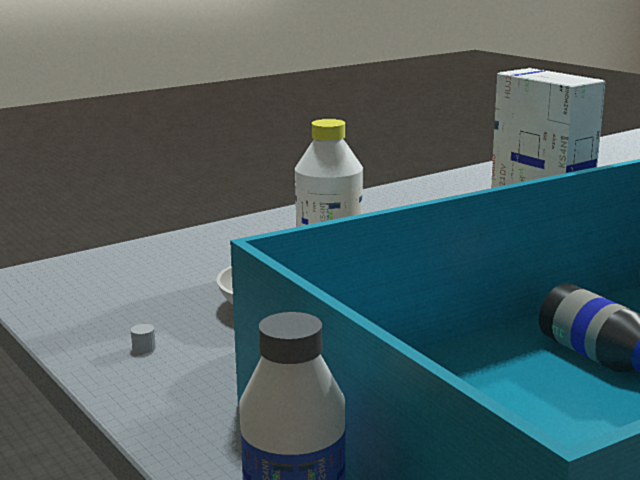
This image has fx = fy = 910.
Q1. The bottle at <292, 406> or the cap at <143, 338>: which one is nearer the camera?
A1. bottle

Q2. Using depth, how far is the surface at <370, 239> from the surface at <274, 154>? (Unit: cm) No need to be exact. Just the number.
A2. 326

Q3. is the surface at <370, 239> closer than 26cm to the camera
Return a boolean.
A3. False

